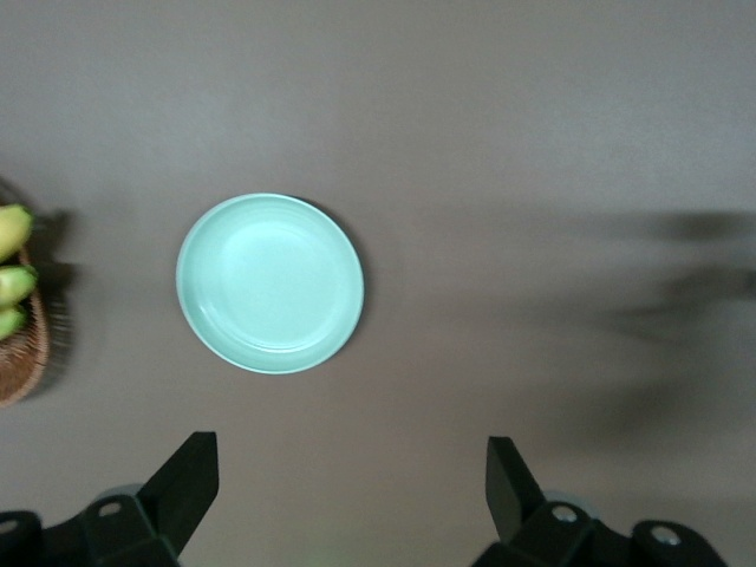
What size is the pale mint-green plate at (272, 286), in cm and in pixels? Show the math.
Real span: about 19.9 cm
Edge pixels: (177, 283), (363, 283)
Span in the image = 363 - 177 = 186 px
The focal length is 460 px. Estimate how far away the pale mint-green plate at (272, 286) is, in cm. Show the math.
Distance = focal length * real span / span in the image = 460 * 19.9 / 186 = 49.2 cm
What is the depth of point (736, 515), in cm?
57.5
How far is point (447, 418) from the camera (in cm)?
55.1
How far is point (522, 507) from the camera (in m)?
0.113
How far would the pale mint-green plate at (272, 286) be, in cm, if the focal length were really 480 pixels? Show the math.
Distance = focal length * real span / span in the image = 480 * 19.9 / 186 = 51.4 cm
